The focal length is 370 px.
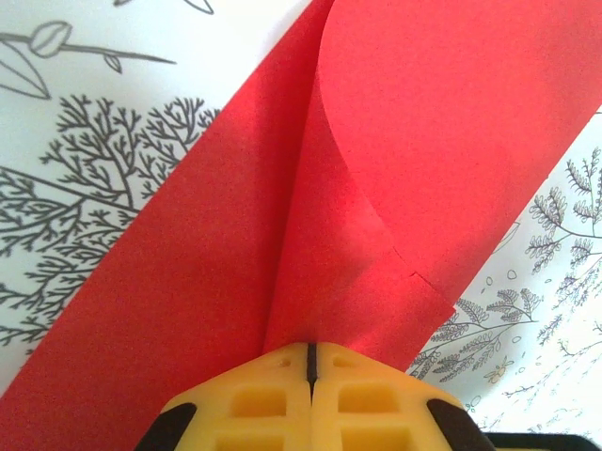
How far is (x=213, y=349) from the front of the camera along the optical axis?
0.263ft

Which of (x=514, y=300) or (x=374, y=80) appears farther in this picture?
(x=514, y=300)

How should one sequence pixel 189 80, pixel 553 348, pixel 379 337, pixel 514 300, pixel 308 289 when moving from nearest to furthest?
pixel 189 80 → pixel 308 289 → pixel 379 337 → pixel 514 300 → pixel 553 348

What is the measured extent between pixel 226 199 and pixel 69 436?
0.06m

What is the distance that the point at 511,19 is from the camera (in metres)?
0.09

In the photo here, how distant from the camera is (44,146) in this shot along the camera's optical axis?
0.05 metres

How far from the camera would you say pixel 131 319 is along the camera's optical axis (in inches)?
2.72

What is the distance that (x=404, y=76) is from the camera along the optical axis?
8.3 centimetres

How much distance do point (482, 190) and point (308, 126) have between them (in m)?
0.06

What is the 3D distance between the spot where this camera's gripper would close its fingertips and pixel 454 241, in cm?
5.5

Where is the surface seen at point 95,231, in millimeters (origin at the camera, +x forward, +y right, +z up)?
(61, -35, -1)

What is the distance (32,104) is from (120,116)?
1.1 centimetres

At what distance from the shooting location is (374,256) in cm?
8.9

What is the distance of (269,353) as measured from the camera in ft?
0.27

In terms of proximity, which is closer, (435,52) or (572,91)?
(435,52)

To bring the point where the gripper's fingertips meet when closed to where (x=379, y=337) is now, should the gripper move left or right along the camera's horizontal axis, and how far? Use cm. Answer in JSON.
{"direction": "right", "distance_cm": 2.0}

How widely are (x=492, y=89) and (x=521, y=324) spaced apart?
0.330 feet

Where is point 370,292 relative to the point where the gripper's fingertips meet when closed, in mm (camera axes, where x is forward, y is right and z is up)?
(5, 16, 16)

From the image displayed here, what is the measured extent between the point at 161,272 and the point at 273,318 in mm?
28

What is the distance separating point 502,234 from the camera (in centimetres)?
12.2

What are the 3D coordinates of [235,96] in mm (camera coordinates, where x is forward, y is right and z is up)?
(66, -12, 23)

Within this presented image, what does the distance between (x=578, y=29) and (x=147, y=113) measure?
12.4 centimetres

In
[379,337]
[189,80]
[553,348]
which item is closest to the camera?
[189,80]

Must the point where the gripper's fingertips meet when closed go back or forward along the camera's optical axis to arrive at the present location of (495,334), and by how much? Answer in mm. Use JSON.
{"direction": "forward", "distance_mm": 48}

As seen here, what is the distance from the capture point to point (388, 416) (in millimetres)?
58

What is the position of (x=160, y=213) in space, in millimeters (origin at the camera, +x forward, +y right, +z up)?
(66, -26, 2)
